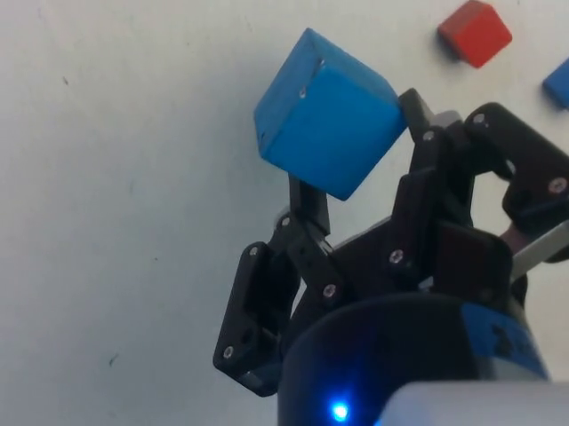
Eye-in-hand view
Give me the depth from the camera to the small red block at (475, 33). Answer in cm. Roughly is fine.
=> 33 centimetres
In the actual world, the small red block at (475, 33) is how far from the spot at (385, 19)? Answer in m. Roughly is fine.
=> 0.06 metres
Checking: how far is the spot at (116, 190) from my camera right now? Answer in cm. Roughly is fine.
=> 40 centimetres
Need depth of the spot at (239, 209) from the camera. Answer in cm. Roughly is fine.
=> 41 centimetres
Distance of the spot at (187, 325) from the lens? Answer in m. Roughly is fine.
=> 0.47 metres
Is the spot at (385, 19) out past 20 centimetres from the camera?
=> yes
